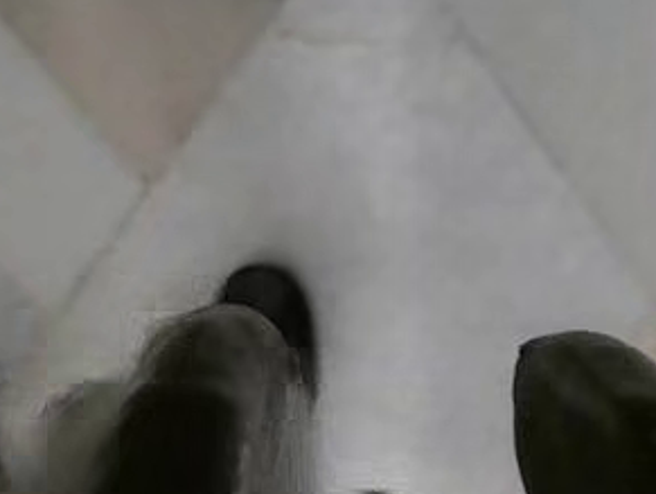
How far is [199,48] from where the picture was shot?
61.1cm

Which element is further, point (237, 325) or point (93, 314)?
point (93, 314)

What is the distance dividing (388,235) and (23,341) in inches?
10.47

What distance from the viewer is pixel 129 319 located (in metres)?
0.64

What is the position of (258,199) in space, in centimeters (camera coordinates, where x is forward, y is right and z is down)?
(62.5, -4.9, -3.2)

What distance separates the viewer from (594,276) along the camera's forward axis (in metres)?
0.62

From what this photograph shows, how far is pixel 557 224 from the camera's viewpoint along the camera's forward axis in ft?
2.04

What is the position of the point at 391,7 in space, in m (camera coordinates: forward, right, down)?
(0.609, 0.041, -0.157)

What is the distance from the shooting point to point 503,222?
62.2 centimetres

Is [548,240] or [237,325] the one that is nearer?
[237,325]

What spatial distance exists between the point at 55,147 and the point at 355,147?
20.3 centimetres

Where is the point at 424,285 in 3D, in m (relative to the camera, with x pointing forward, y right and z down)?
(0.629, 0.066, 0.027)

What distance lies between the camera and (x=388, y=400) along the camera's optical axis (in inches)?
25.09

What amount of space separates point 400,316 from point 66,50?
11.33 inches

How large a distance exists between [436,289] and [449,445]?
11.3 centimetres

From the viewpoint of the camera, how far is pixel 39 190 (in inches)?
24.50

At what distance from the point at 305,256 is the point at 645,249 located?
0.23 m

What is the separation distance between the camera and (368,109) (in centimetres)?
61.7

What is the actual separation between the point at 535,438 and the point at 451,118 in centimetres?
53.8

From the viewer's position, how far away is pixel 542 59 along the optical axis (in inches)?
24.04

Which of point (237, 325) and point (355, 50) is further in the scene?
point (355, 50)
